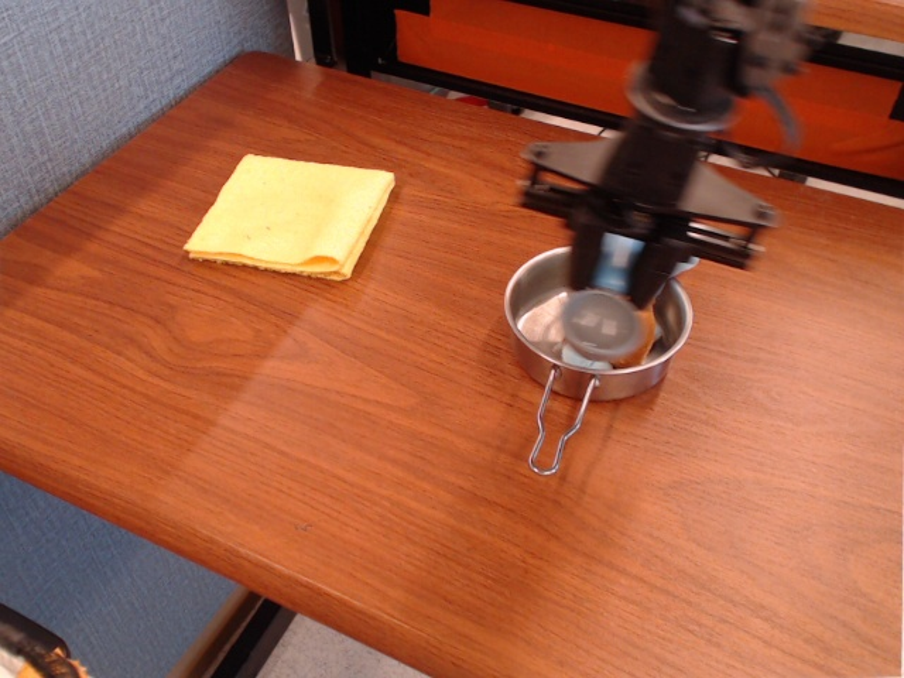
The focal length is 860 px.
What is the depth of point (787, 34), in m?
0.276
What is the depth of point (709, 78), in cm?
28.4
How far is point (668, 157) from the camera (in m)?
0.319
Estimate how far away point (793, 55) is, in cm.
29.1
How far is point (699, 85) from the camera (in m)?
0.289
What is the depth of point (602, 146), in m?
0.354
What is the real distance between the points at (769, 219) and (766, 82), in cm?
6.4
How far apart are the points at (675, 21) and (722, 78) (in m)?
0.024
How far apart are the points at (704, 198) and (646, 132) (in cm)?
4.6
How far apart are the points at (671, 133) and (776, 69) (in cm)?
3.9
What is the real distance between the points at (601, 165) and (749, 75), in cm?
7.8
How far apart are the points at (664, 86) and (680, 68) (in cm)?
1.0
